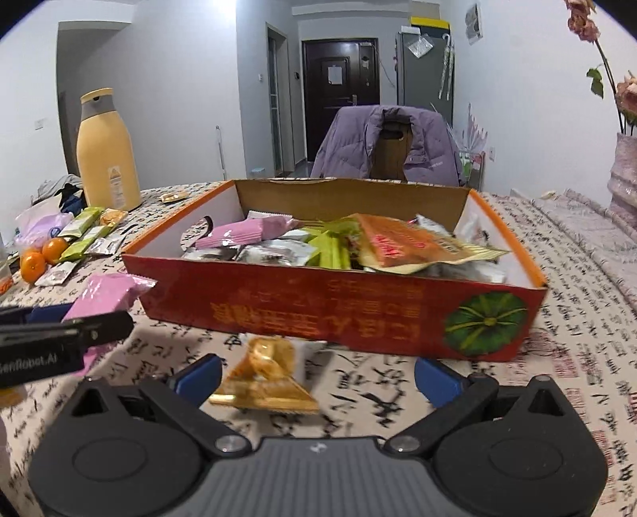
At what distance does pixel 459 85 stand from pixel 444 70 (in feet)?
0.957

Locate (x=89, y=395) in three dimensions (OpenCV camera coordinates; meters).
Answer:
(-0.069, 0.032, 0.064)

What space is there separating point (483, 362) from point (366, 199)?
9.91 inches

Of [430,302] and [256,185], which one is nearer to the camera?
[430,302]

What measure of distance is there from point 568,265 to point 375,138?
36.00 inches

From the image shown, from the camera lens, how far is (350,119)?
105.0 cm

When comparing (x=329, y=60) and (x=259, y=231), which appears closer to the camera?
(x=259, y=231)

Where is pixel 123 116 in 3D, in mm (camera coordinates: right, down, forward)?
(-2209, -1933, 2375)

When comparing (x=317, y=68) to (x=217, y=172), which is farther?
(x=317, y=68)

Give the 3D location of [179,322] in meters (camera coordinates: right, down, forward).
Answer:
(-0.123, 0.031, 0.240)

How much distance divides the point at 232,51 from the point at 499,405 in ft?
9.872

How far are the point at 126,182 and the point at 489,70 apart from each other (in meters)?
2.073

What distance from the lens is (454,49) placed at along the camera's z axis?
191.4cm

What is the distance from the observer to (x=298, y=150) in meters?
4.153

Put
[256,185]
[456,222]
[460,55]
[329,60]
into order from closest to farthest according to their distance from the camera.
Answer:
[456,222], [256,185], [460,55], [329,60]

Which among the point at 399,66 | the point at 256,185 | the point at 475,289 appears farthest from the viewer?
the point at 399,66

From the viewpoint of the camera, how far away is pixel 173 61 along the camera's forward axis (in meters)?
2.021

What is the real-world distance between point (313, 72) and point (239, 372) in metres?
4.899

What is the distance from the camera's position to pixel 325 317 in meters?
0.197

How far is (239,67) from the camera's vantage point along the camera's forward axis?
210.2cm

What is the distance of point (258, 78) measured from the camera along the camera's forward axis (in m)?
2.523

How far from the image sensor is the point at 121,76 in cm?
210.0

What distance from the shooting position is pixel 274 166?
11.020 ft
